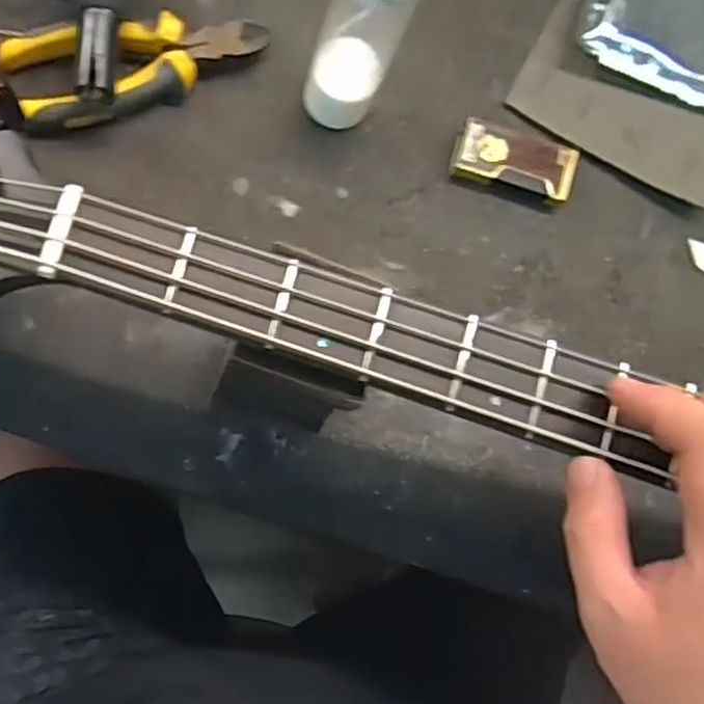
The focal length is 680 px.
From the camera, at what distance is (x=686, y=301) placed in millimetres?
465

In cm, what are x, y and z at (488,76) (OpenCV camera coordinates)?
(8.0, -16.8, 47.9)

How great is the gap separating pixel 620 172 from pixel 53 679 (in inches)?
20.05

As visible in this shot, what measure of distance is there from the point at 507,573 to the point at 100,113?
1.163 ft

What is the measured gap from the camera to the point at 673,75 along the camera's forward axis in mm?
492

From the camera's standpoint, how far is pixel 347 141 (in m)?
0.444

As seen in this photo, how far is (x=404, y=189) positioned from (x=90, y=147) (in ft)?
0.622

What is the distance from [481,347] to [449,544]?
138 mm

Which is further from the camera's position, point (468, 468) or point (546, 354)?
point (468, 468)

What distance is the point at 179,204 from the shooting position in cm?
40.4

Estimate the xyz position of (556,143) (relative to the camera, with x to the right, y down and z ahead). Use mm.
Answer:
(118, -121, 462)

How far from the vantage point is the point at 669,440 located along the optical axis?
0.967 ft

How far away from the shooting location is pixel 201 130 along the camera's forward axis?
421mm

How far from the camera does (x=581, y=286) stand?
454 mm

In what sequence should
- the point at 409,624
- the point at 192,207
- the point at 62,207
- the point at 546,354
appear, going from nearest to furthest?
the point at 62,207
the point at 546,354
the point at 192,207
the point at 409,624

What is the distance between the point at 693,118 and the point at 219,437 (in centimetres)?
35.9

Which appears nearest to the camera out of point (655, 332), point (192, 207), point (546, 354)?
point (546, 354)

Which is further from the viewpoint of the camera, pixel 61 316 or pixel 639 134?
pixel 639 134

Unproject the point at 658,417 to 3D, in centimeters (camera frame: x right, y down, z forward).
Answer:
(12.1, 2.9, 29.8)

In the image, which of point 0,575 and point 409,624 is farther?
point 409,624

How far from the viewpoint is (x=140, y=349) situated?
1.255 feet

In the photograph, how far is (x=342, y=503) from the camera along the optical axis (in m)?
0.395
